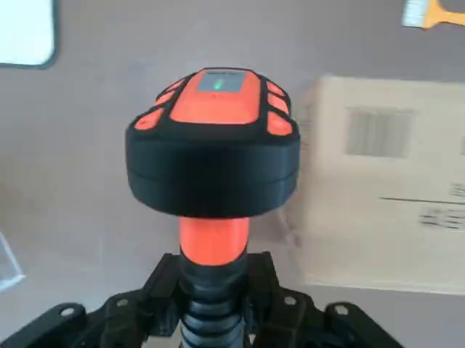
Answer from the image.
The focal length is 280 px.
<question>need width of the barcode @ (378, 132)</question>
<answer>about 5.4 cm</answer>
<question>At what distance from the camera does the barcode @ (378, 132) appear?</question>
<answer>about 24.4 cm</answer>
